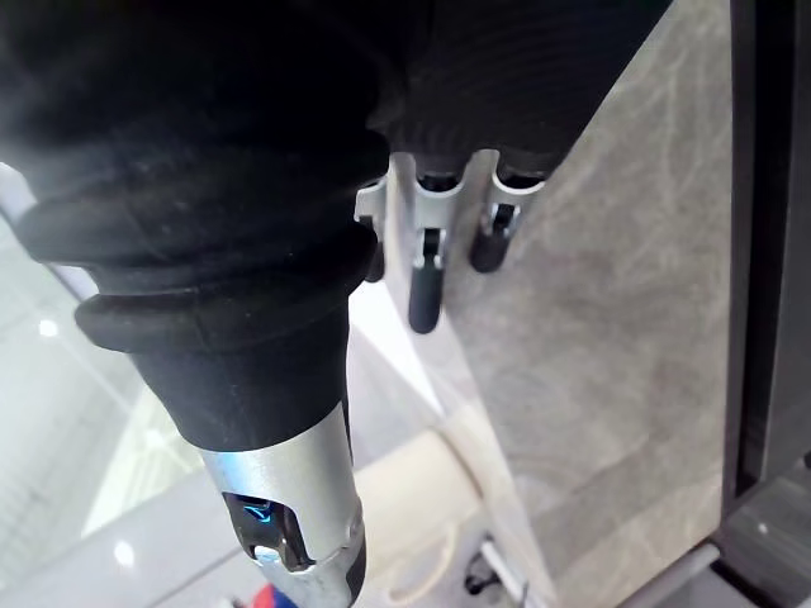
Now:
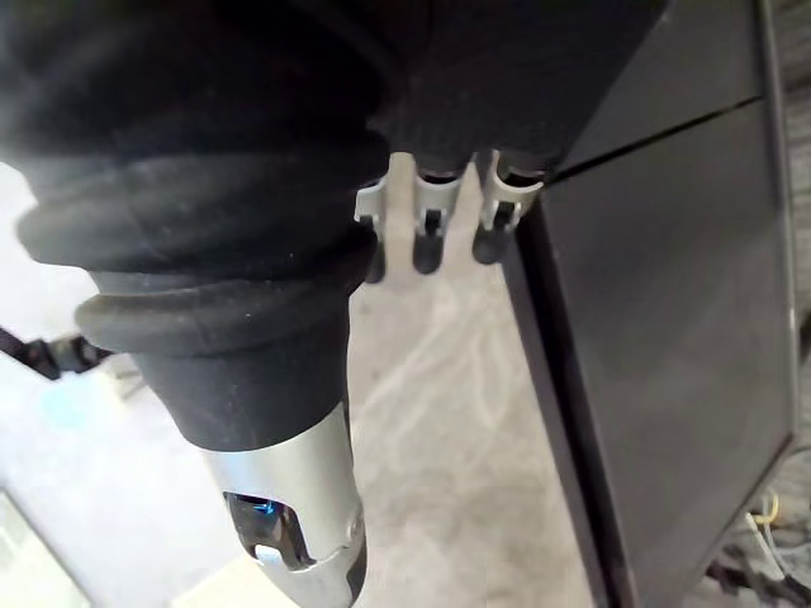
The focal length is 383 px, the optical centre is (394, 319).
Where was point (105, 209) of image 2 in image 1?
on the gripper
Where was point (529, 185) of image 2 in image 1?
on the gripper
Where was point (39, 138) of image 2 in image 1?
on the gripper
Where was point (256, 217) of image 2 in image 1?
on the gripper
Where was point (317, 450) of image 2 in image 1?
on the gripper
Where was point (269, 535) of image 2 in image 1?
on the gripper
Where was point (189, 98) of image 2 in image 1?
on the gripper
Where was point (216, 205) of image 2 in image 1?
on the gripper
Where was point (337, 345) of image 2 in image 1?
on the gripper
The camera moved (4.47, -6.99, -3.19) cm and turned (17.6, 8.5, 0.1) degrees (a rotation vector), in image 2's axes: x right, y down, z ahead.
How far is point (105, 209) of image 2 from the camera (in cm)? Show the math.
Match in image 1: it moves with the camera, so can't triangulate
Depth by eye ≈ 4.6 cm
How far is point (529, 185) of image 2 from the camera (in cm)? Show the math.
Match in image 1: it moves with the camera, so can't triangulate
Depth by eye ≈ 12.3 cm
